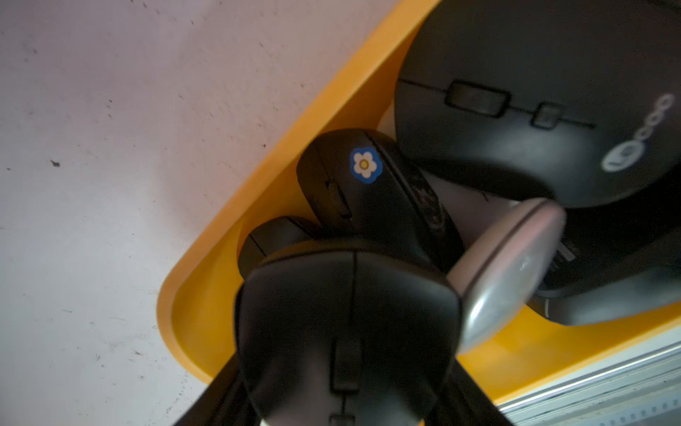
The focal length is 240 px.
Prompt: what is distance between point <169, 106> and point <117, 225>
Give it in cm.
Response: ~8.3 cm

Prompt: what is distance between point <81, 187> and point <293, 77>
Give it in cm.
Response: ~13.5 cm

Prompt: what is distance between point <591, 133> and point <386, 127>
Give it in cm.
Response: ~6.1 cm

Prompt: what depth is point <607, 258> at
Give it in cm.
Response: Depth: 9.7 cm.

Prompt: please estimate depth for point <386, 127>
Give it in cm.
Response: Around 9.3 cm.

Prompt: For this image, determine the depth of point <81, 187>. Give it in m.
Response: I'd say 0.135 m.

